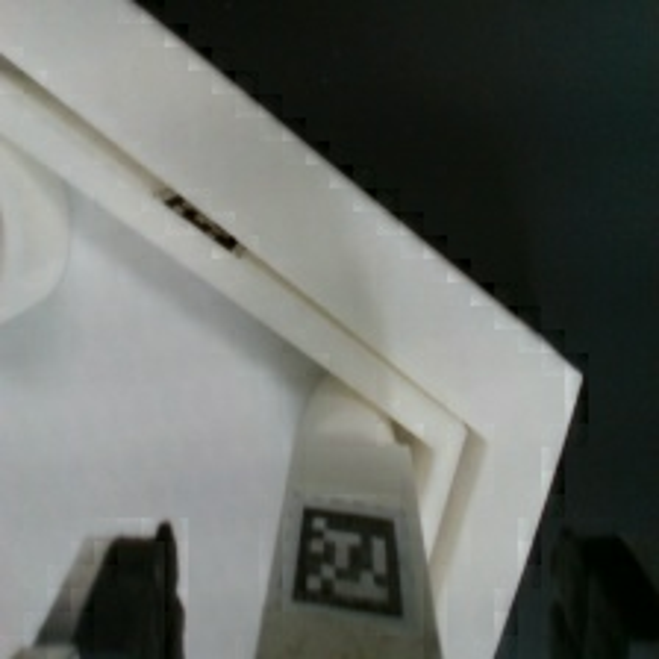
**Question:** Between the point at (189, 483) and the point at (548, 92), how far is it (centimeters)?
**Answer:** 13.8 cm

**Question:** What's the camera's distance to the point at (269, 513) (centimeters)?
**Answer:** 16.1 cm

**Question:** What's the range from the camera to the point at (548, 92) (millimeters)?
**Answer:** 146 mm

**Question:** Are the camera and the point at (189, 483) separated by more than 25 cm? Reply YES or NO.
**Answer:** NO

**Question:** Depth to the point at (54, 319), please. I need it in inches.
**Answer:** 6.0 in

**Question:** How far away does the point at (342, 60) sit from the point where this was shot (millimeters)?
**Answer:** 145 mm

